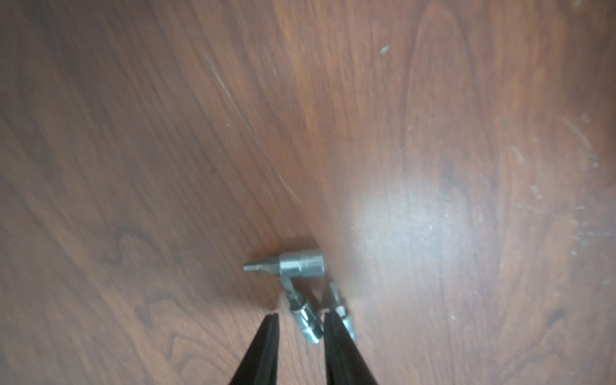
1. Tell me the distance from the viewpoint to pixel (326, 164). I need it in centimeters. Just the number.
8.4
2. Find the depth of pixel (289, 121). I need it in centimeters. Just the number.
7.9
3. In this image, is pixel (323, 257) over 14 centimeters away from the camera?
no
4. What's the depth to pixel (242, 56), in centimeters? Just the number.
7.3
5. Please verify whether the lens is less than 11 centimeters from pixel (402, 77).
yes
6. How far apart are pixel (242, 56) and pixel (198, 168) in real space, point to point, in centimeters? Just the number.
4.1
